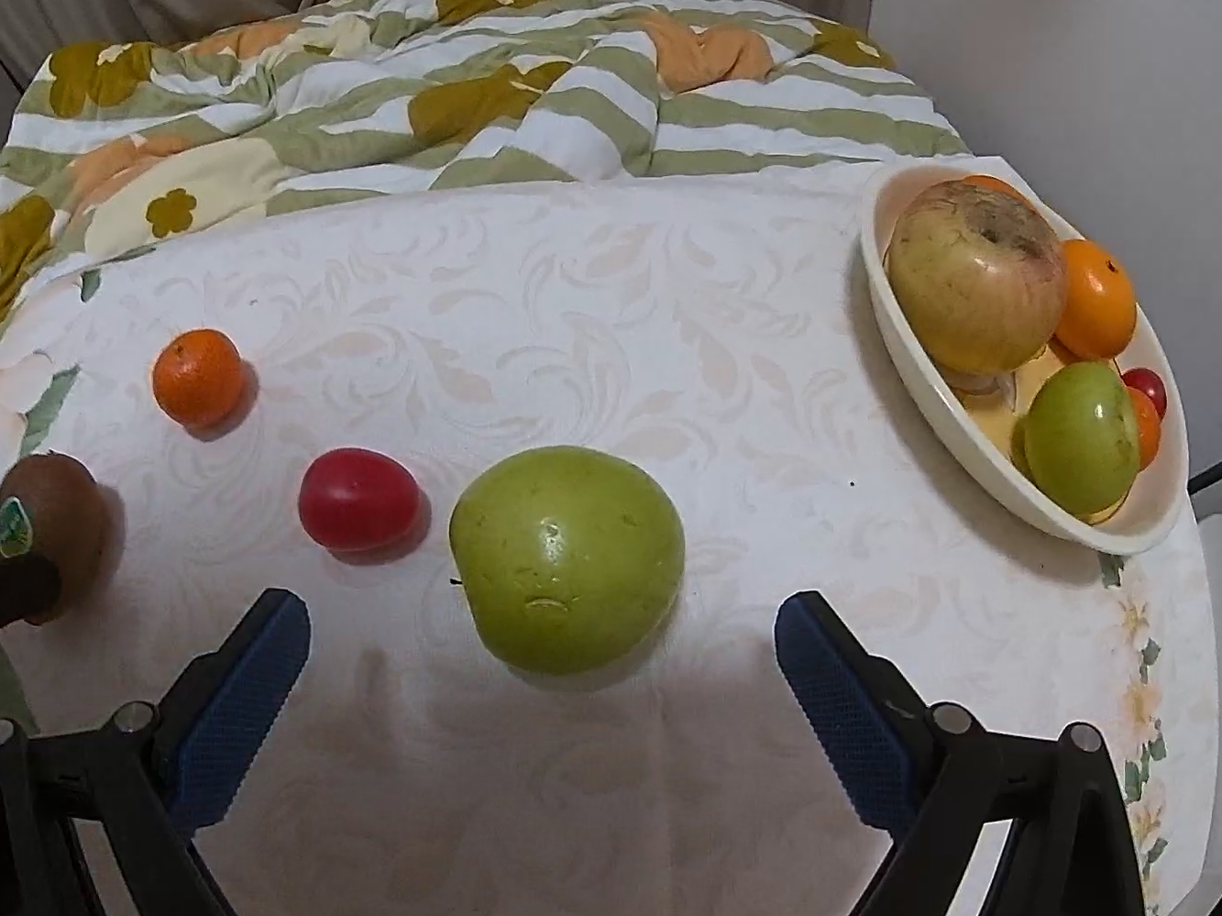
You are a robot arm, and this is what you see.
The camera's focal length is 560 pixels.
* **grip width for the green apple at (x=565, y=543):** 0.050 metres
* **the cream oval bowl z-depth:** 0.130 metres
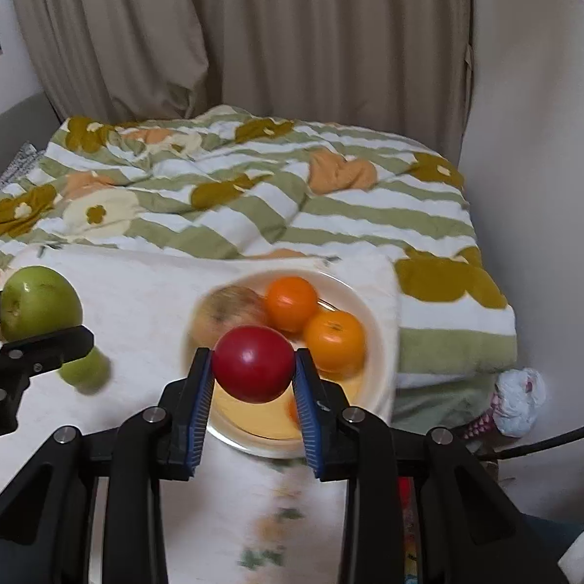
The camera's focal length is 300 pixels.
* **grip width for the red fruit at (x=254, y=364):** 0.031 metres
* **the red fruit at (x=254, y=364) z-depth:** 0.104 metres
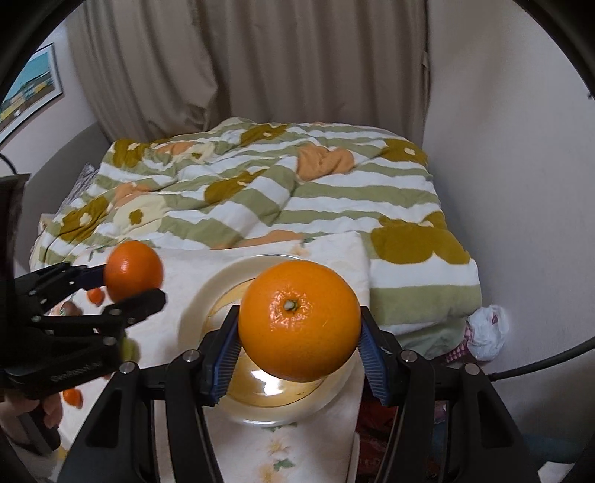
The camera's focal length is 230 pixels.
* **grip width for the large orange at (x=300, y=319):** 0.052 metres
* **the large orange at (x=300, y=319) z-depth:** 0.084 metres
